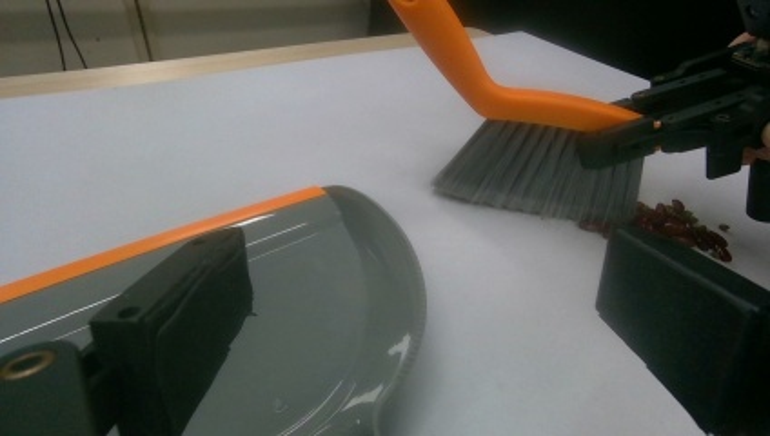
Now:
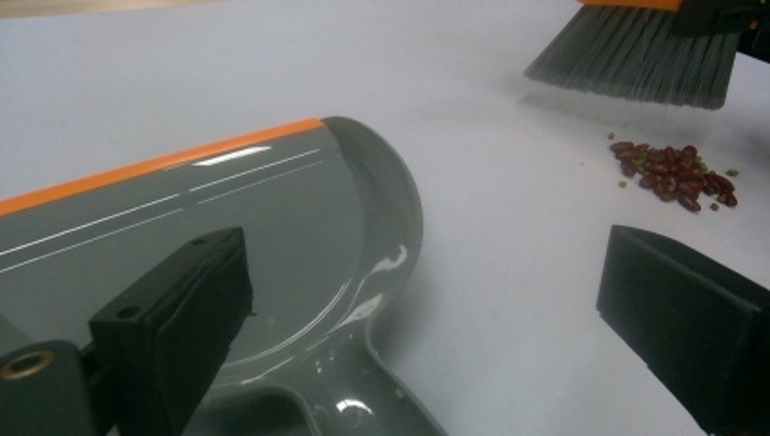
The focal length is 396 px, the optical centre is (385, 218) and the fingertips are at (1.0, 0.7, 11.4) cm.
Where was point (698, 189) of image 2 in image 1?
[691, 244]
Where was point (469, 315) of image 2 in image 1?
[475, 390]
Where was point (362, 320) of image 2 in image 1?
[369, 404]
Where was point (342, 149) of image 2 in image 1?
[343, 217]
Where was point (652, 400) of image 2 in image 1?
out of view
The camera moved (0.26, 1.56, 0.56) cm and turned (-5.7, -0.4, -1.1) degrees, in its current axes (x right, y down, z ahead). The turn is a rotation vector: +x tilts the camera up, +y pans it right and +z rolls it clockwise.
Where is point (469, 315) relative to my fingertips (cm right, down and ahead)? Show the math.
Same point in image 1: (475, 390)
Lens distortion: small
Without the rotation = (475, 390) rotated by (5.7, 0.4, 1.1) degrees = (472, 347)
Parallax in y = 347 - 315 = 32 px
Pixels from centre = 347 - 218 = 129 px
Depth = (focal length * move down - pixels from centre * move ahead) / parallax = (396 * 1.56 - 129 * 0.56) / 32 = (617.76 - 72.24) / 32 = 545.52 / 32 = 17.0 cm
Right of the camera = (x - centre x) * depth / focal length = (469 - 385) * 17.0 / 396 = 3.6 cm
Down from the camera = (y - centre y) * depth / focal length = (315 - 218) * 17.0 / 396 = 4.2 cm
From the fingertips = (right, down, depth) - fingertips = (3.6, 4.2, 17.0) - (1.0, 0.7, 11.4) = (2.6, 3.5, 5.6) cm
If I closed now, would that point be between the fingertips? no
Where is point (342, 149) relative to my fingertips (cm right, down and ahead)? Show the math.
Same point in image 1: (343, 217)
Lens distortion: small
Without the rotation = (343, 217) rotated by (5.7, 0.4, 1.1) degrees = (346, 177)
Parallax in y = 177 - 149 = 28 px
Pixels from centre = 177 - 218 = -41 px
Depth = (focal length * move down - pixels from centre * move ahead) / parallax = (396 * 1.56 - (-41) * 0.56) / 28 = (617.76 - (-22.96)) / 28 = 640.72 / 28 = 22.9 cm
Right of the camera = (x - centre x) * depth / focal length = (342 - 385) * 22.9 / 396 = -2.5 cm
Down from the camera = (y - centre y) * depth / focal length = (149 - 218) * 22.9 / 396 = -4.0 cm
From the fingertips = (right, down, depth) - fingertips = (-2.5, -4.0, 22.9) - (1.0, 0.7, 11.4) = (-3.5, -4.7, 11.5) cm
If I closed now, would that point be between the fingertips? no
